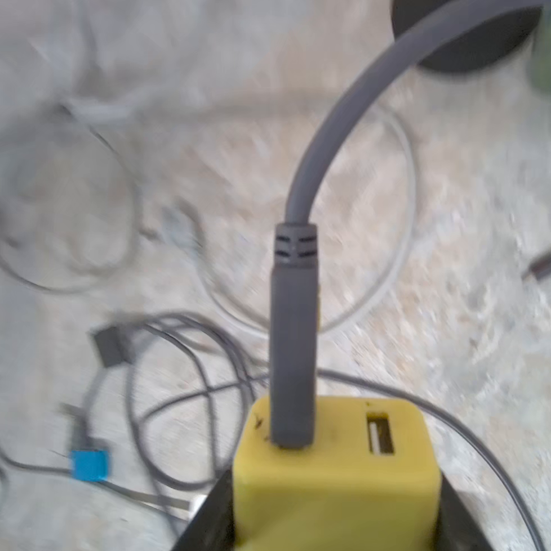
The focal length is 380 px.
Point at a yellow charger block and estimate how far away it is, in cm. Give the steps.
Position in the image: (336, 506)
Endpoints: (233, 489), (439, 489)
Apparent size = 439 - 233 = 206 px
True size ≈ 4.0 cm
Depth = focal length · true size / apparent size = 380 · 4.0 / 206 = 7.4 cm
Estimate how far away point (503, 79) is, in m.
0.29
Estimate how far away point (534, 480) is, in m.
0.27
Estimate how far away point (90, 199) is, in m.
0.45
